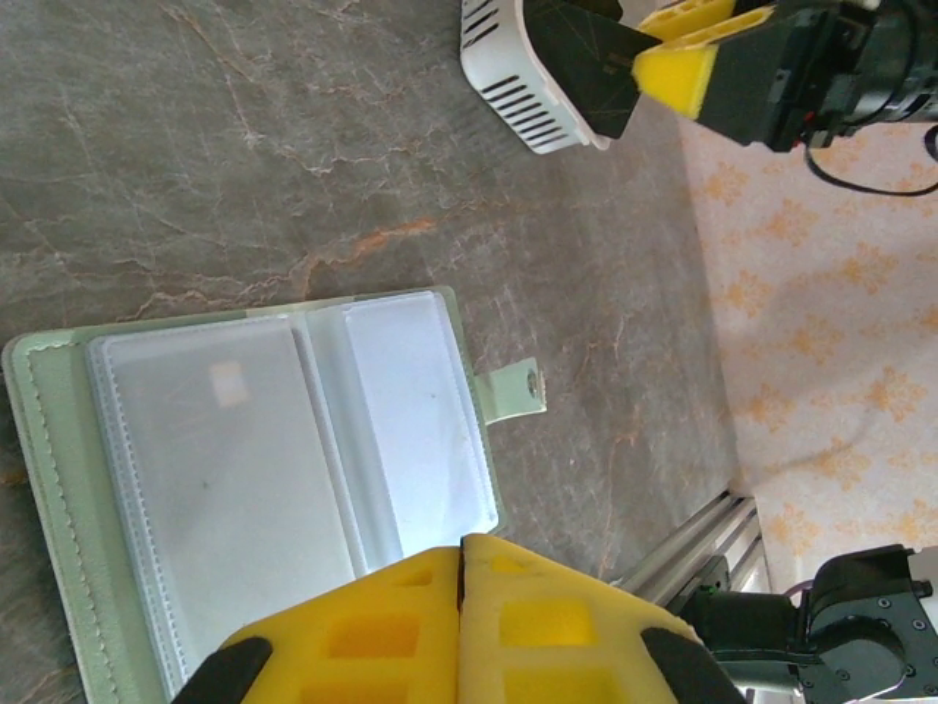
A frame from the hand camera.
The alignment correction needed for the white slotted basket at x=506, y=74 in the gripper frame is 1.7 centimeters right and 7.3 centimeters up.
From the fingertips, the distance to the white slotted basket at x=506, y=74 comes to 25.4 centimeters.
